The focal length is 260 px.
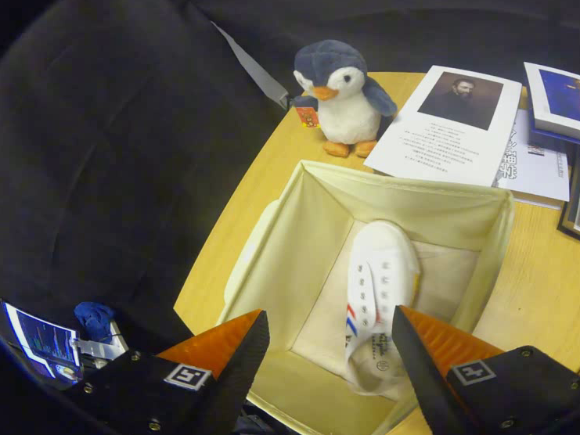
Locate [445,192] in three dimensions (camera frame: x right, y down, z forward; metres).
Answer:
(0.118, -0.022, 0.170)

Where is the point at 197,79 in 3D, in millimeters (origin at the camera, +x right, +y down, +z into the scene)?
(-347, -544, 740)

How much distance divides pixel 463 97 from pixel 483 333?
0.392m

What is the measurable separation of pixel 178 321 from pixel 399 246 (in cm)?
105.7

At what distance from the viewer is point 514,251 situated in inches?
9.11

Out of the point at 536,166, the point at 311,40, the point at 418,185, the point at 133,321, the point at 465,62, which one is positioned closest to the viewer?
the point at 418,185

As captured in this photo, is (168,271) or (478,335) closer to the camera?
(478,335)

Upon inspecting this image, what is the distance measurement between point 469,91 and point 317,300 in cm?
44.6

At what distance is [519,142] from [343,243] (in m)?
0.324

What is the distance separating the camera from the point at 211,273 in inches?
21.36

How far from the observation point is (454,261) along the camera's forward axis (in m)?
0.273

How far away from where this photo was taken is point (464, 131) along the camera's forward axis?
0.267 meters

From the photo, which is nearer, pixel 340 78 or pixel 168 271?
pixel 340 78

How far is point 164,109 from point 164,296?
805 millimetres

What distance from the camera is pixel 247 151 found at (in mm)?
974

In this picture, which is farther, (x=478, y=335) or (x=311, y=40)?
(x=311, y=40)

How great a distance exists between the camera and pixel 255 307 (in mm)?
260

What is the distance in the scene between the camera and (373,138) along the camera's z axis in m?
0.402

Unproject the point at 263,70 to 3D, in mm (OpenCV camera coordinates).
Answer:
(-129, -653, 852)

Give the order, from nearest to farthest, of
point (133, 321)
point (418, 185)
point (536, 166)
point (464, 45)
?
1. point (418, 185)
2. point (536, 166)
3. point (464, 45)
4. point (133, 321)

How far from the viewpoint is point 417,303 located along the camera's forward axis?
0.923 feet

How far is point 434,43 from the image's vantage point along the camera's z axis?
1.245 feet
